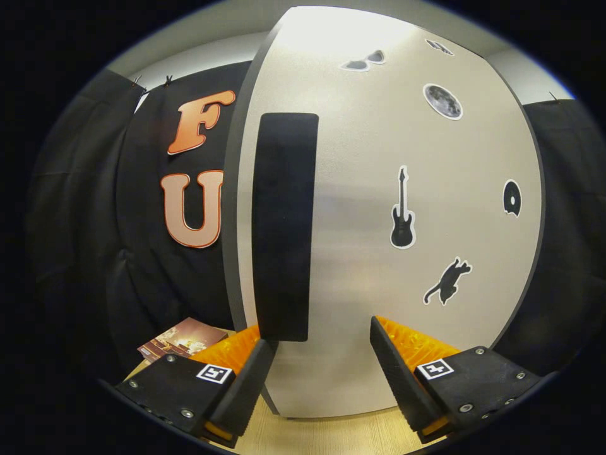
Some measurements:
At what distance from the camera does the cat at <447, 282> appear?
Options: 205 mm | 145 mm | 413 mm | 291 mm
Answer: 145 mm
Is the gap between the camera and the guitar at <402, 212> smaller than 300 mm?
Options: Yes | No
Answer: Yes
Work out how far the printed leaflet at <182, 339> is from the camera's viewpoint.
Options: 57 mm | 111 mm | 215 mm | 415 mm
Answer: 415 mm
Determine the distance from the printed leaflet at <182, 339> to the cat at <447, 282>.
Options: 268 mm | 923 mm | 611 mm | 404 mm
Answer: 611 mm
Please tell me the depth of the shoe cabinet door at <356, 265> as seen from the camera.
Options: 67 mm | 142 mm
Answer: 142 mm
